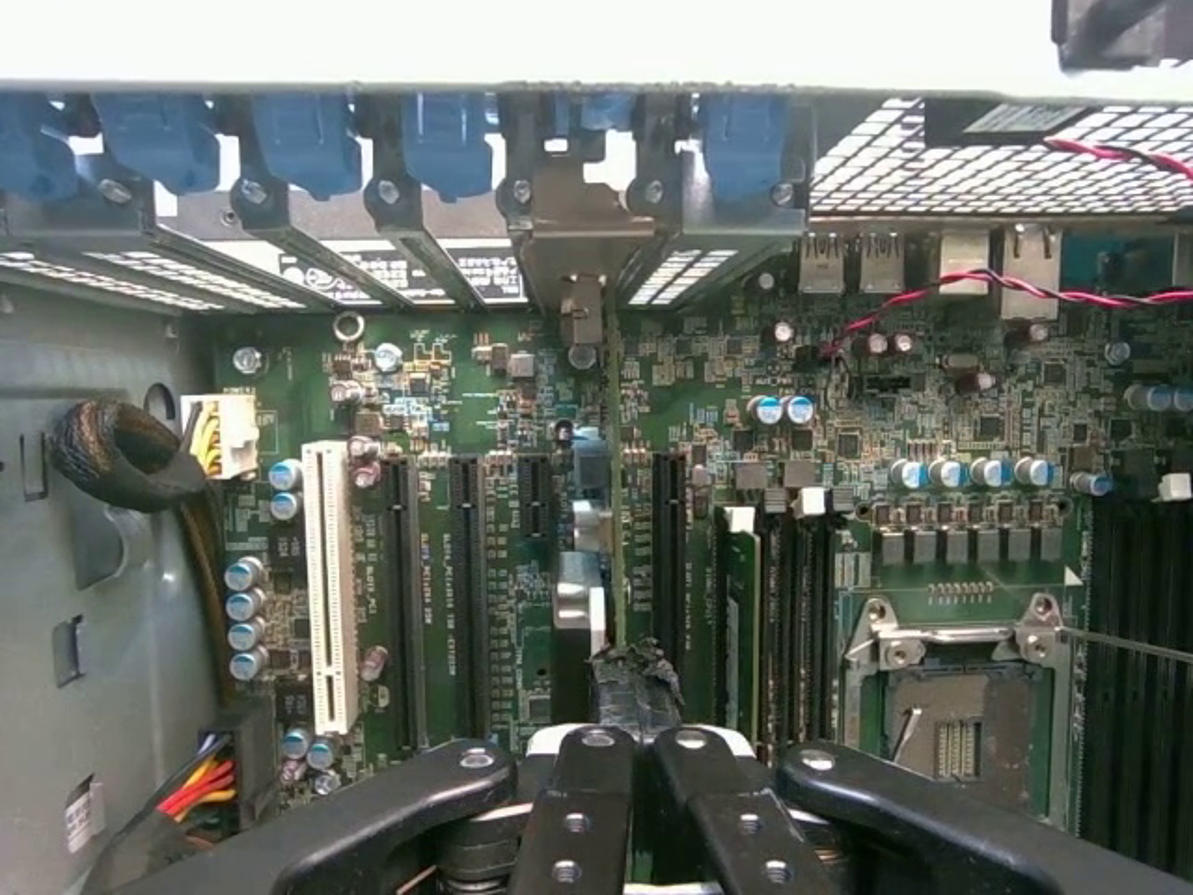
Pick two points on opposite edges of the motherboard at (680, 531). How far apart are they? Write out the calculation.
Real span ~ 27.4 cm
Endpoints: (226, 517), (1088, 544)
Span in pixels = sqrt((1088 - 226)**2 + (544 - 517)**2) = 862 px
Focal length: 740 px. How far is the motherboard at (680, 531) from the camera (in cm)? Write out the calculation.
Depth = focal length * real span / span in pixels = 740 * 27.4 / 862 = 23.5 cm
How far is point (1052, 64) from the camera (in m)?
0.08
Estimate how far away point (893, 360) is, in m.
0.23
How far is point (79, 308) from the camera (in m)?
0.17
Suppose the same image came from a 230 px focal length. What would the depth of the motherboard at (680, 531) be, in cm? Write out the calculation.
Depth = focal length * real span / span in pixels = 230 * 27.4 / 862 = 7.3 cm
